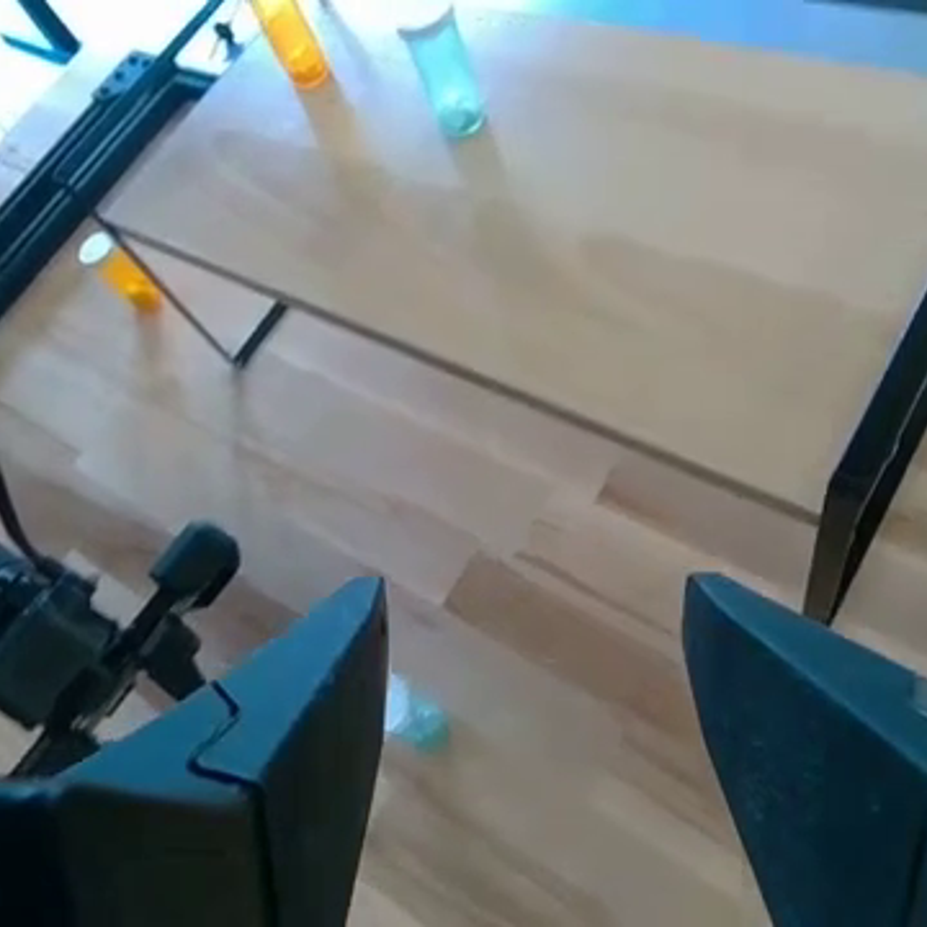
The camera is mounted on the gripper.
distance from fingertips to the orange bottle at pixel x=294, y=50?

41.3 cm

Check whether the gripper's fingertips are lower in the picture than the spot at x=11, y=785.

no

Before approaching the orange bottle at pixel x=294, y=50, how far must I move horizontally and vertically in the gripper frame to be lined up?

left 10.4 cm; up 10.6 cm

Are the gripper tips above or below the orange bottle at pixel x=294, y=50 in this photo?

below

